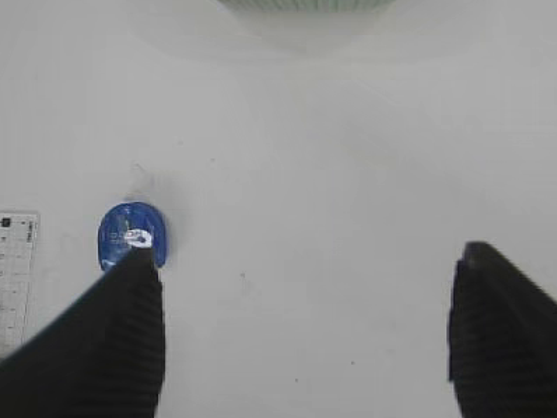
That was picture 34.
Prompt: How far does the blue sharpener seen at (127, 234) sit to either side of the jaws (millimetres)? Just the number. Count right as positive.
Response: -96

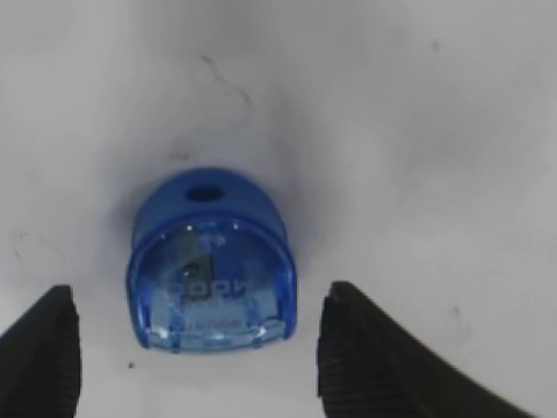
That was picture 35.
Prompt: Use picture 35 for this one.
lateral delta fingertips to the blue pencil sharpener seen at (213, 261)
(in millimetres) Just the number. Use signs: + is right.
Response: 3

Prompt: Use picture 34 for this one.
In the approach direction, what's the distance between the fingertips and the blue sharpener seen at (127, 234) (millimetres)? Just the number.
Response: 234

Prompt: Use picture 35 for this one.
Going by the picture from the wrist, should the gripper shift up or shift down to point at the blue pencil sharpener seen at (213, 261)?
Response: up

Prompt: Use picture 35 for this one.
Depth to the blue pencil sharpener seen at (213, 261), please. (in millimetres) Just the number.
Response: 113

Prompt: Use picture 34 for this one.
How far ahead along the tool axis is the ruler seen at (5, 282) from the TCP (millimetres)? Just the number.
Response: 238

